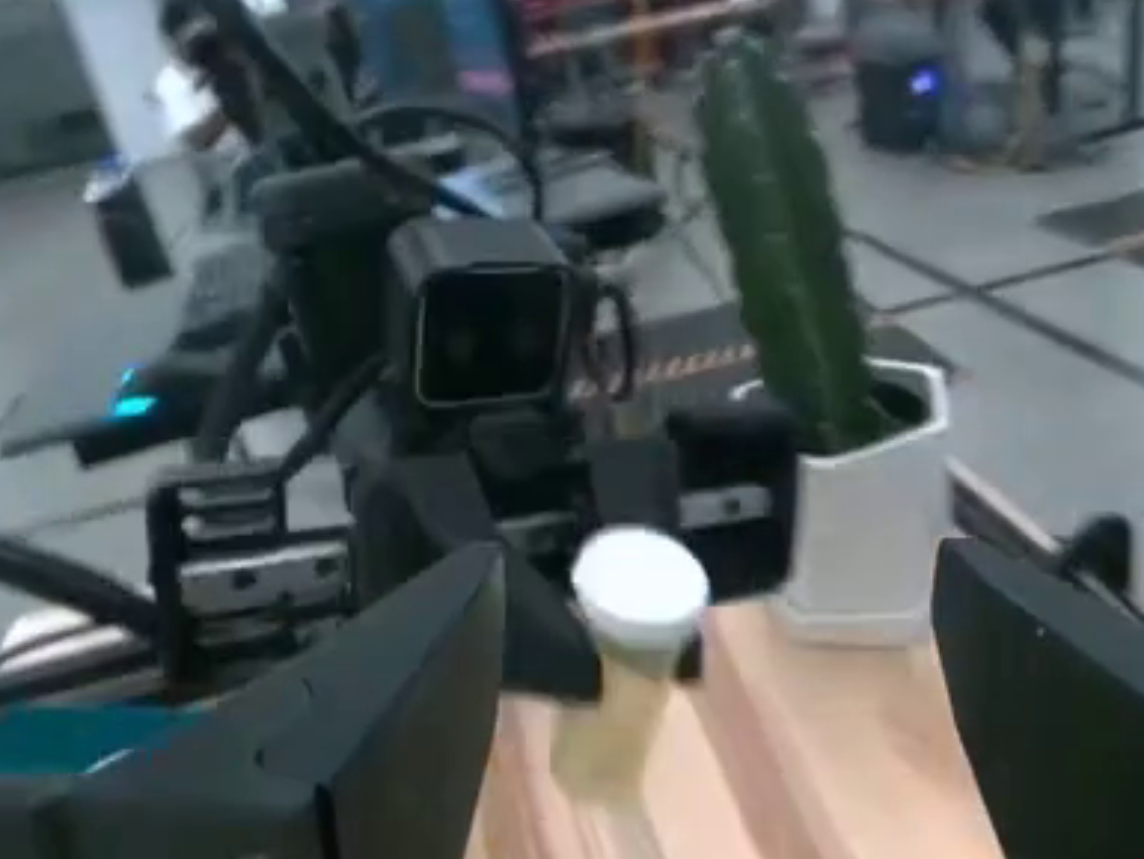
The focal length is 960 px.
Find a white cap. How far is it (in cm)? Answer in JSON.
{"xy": [640, 581], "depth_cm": 19.1}
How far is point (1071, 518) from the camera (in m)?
2.123
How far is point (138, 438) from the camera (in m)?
1.072
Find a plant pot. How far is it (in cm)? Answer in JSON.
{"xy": [872, 494], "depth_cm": 54.2}
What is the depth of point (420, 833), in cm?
8.8
